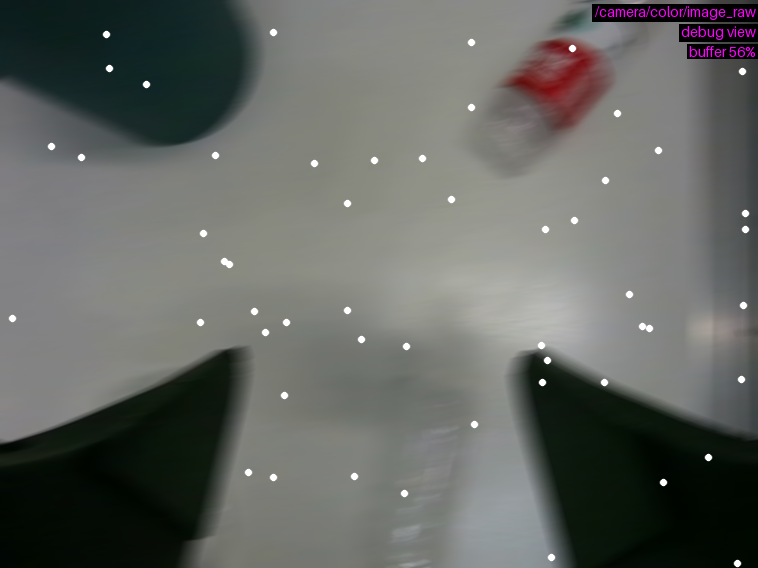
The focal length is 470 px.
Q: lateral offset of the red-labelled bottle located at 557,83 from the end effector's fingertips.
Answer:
Right by 5.2 inches
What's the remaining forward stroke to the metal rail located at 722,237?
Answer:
Approx. 8.3 inches
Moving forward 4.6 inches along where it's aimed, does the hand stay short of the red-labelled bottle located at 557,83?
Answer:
Yes
